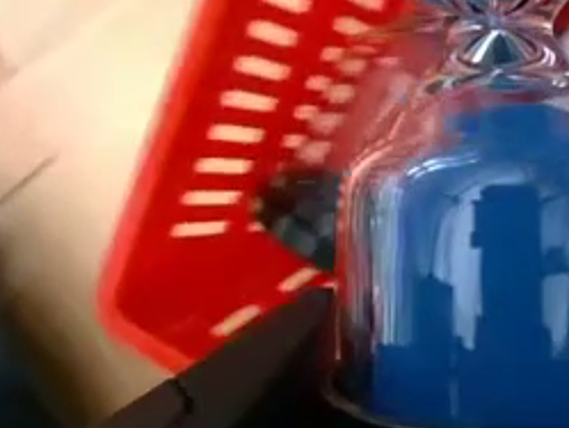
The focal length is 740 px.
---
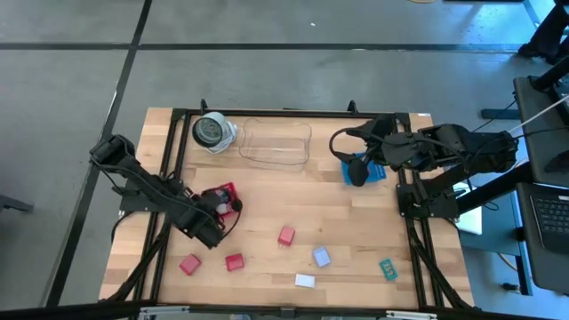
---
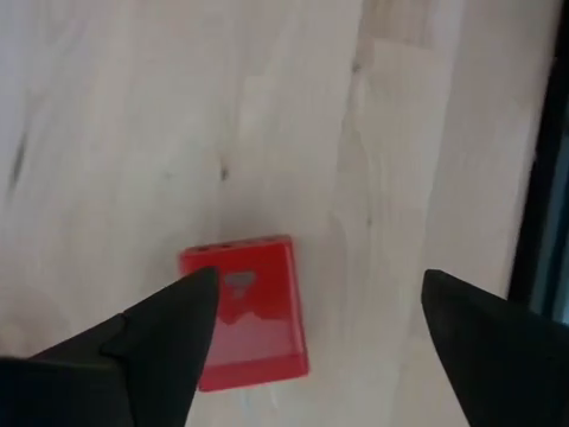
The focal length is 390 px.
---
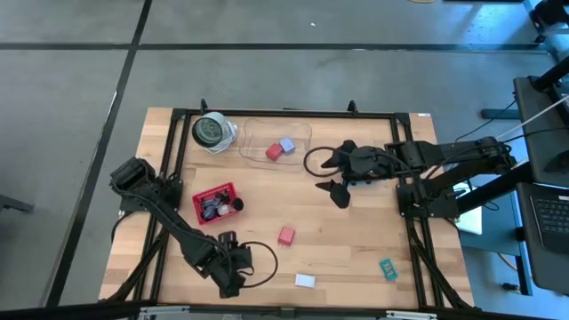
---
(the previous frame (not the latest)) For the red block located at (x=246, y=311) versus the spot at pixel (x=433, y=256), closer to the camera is the red block located at (x=246, y=311).
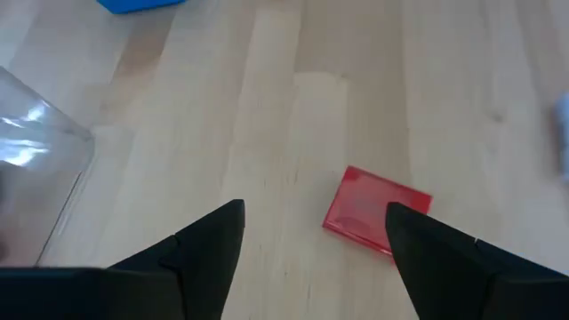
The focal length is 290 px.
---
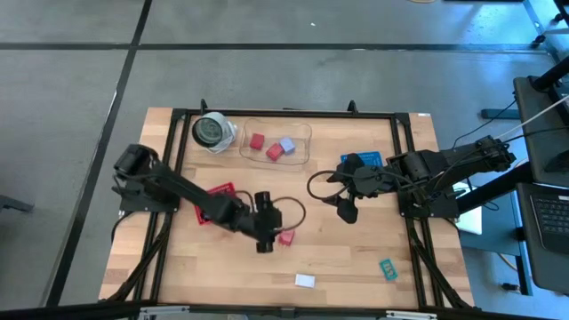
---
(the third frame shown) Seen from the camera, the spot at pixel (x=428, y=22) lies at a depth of 17.6 cm.
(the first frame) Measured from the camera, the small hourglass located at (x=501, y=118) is 7.5 cm away.
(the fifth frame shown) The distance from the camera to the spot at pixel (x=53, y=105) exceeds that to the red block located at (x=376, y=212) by 11.5 cm.
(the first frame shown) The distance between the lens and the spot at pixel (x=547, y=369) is 6.8 cm.
